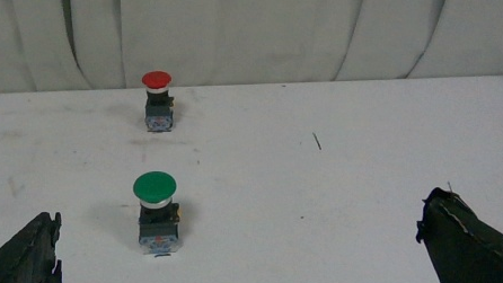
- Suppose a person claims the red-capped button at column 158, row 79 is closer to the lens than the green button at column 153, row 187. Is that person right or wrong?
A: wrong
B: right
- A
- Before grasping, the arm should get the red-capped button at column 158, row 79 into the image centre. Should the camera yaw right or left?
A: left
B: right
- A
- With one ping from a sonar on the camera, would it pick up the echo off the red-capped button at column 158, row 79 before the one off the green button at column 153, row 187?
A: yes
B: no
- B
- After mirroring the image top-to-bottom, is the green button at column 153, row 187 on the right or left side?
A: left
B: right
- A
